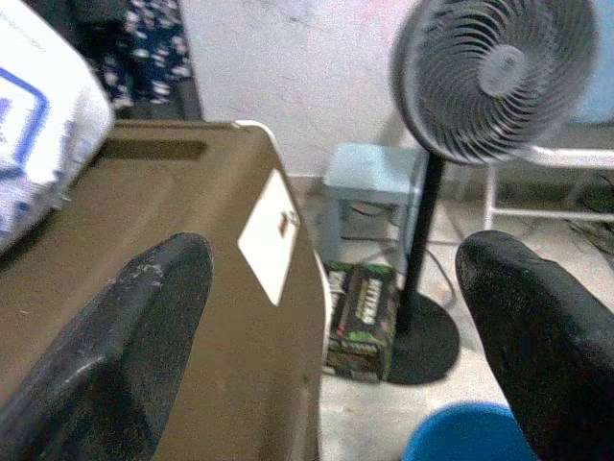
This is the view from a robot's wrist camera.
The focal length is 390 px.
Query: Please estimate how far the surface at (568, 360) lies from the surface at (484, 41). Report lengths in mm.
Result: My estimate is 535 millimetres.
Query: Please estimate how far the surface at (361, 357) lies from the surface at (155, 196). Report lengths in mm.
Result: My estimate is 683 millimetres.
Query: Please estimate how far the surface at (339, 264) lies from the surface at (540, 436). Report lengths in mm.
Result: My estimate is 912 millimetres.
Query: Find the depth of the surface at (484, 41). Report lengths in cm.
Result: 49.2 centimetres, roughly.
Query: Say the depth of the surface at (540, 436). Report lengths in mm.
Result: Looks like 69 millimetres.
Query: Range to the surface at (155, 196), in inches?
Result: I'd say 9.9 inches.
